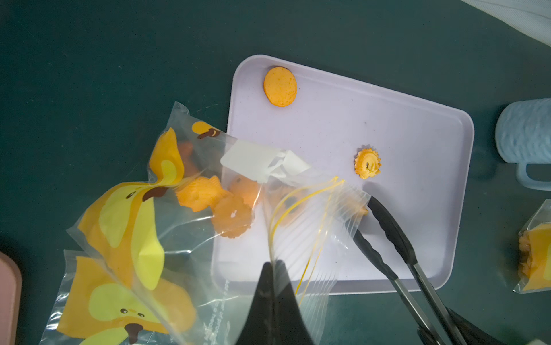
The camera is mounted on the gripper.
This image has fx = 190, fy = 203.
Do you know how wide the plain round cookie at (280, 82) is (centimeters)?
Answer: Approx. 4.0cm
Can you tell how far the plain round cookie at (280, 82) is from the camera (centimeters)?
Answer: Approx. 22.9cm
